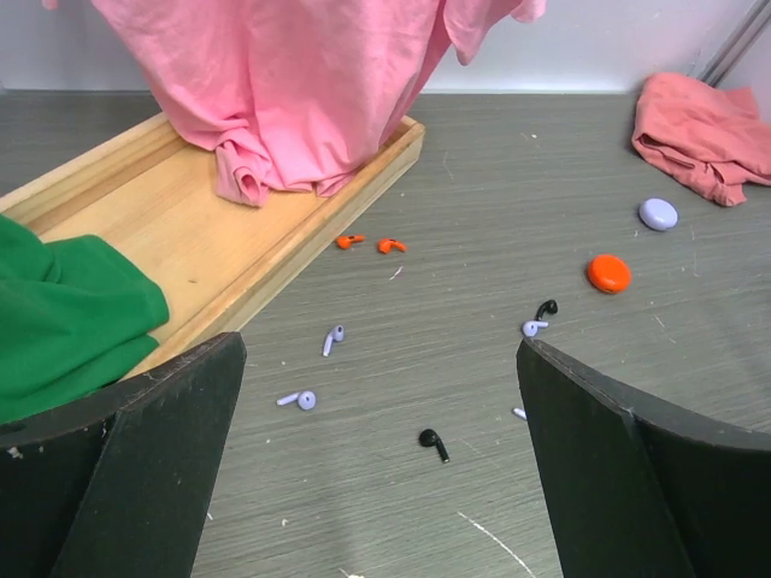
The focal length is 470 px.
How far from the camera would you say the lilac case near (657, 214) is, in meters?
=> Around 0.622 meters.
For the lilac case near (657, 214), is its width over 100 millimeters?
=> No.
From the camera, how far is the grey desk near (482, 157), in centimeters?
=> Around 65.9 centimeters.
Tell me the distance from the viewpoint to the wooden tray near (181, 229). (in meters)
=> Around 0.497 meters.
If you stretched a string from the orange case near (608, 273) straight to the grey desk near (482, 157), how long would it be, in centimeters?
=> Around 23.7 centimeters.
